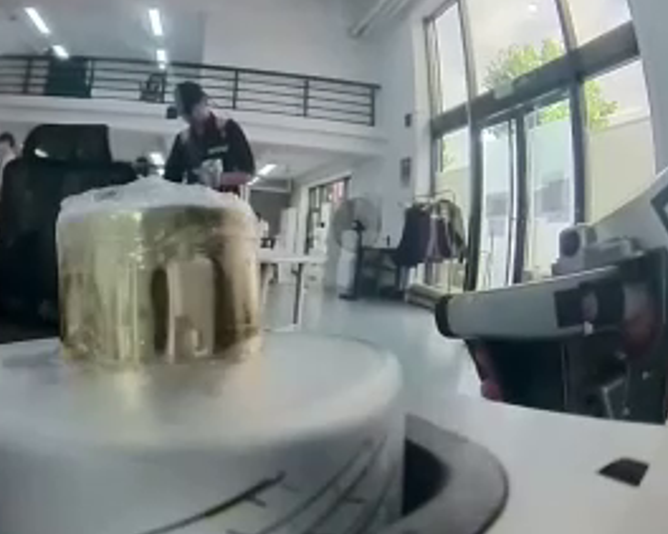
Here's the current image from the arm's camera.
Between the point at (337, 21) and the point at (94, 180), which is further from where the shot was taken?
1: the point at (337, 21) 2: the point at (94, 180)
1

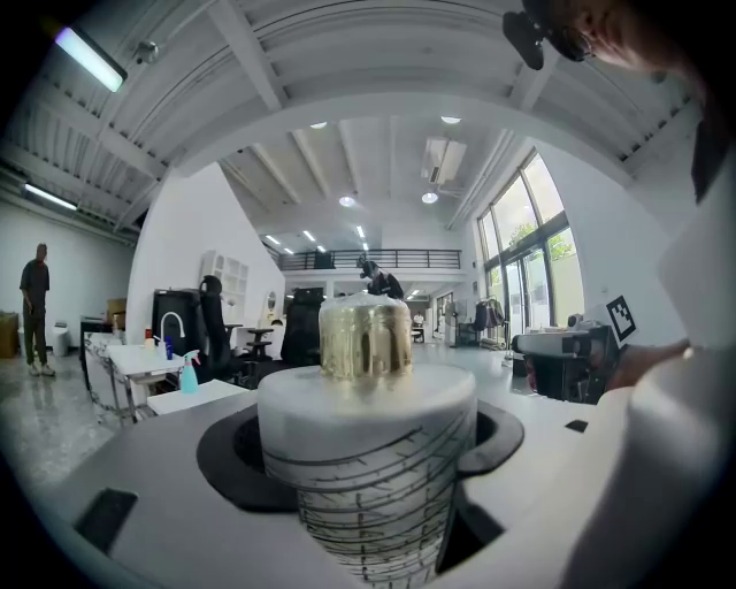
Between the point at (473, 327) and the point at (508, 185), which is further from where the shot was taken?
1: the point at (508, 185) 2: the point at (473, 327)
2

